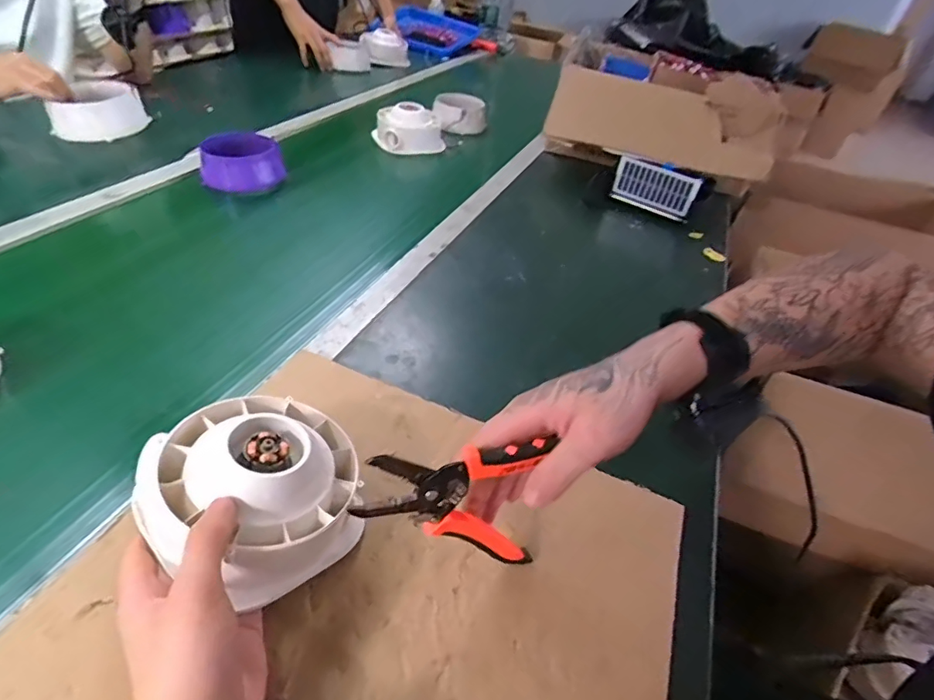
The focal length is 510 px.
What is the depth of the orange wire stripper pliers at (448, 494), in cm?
34.0
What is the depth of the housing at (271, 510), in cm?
35.8
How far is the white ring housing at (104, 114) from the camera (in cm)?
79.1
